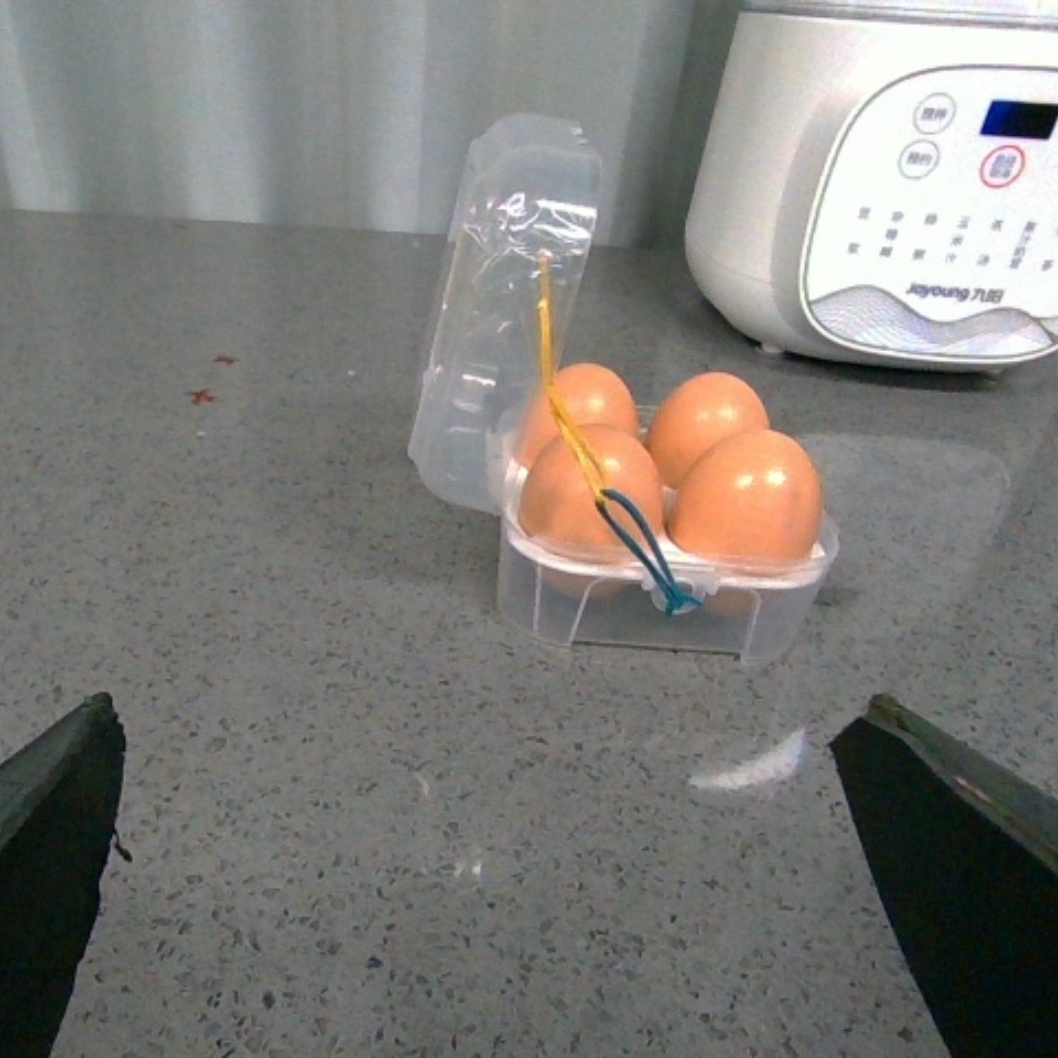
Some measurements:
Suppose a leash fixed at the camera lets a toy go as far as the egg seen at 748,501 at most. Could the toy get to the white appliance seen at 900,199?
no
Suppose you skip the white appliance seen at 900,199 except when it is farther from the camera than the egg seen at 748,501. Do you skip the white appliance seen at 900,199?
no
If the robot turned its wrist camera as little as possible so that the egg seen at 748,501 ended up dead centre, would it turn left or right?
right
